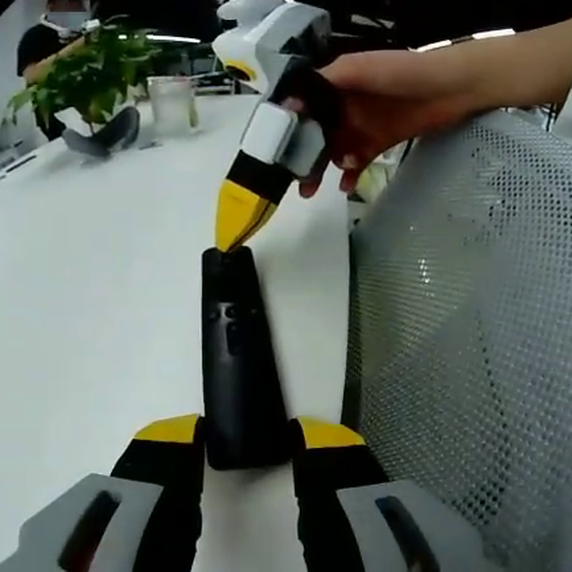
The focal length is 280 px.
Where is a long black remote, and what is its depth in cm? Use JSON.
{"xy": [242, 390], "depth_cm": 11.7}
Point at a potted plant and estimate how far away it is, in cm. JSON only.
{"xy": [93, 79], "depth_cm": 39.6}
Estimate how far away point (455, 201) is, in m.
0.13
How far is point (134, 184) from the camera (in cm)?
35.1
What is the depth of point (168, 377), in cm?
14.5
